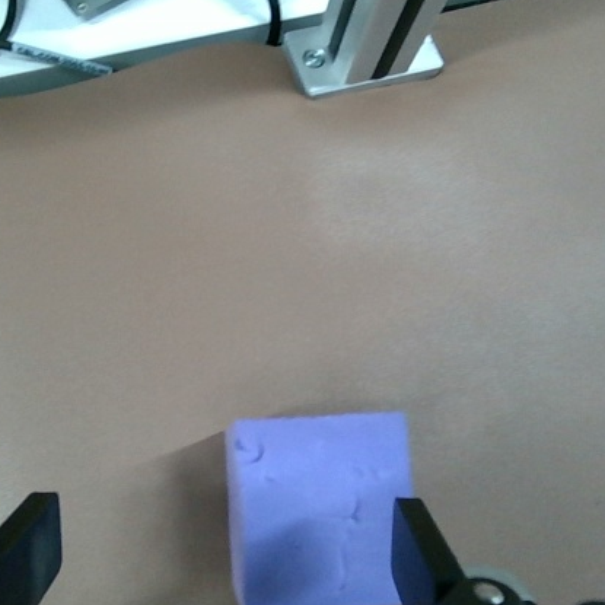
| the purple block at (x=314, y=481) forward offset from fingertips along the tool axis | 2.4 centimetres |
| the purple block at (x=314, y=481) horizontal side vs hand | Right |
